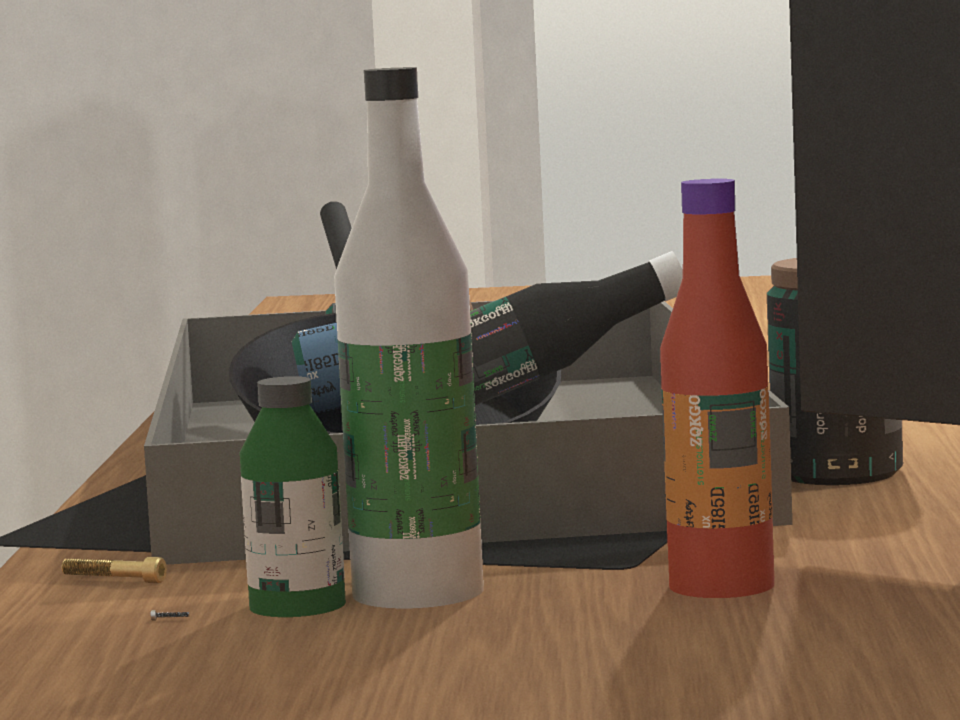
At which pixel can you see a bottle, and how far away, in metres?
(715, 412), 1.421 metres

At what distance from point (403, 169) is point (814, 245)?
0.28 meters

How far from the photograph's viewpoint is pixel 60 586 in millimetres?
1543

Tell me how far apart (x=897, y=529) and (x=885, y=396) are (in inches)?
3.86

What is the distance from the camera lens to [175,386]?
190.8 cm

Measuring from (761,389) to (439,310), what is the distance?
0.18 metres

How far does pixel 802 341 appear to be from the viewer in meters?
1.57

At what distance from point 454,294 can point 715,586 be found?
21.9 centimetres

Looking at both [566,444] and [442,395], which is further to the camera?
[566,444]

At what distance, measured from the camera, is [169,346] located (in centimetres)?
539.6

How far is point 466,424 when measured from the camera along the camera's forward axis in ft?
4.76

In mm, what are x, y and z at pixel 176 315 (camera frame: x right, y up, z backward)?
(-639, 94, -5414)

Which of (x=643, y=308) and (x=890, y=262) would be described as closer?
(x=890, y=262)

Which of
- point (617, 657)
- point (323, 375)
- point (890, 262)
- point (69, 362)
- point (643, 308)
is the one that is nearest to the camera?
point (617, 657)

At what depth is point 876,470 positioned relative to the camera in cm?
172.4

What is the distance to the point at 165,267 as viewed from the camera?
5.38 metres

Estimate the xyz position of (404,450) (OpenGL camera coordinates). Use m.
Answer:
(-0.042, -0.051, -1.435)

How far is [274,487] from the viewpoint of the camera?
143.1 cm
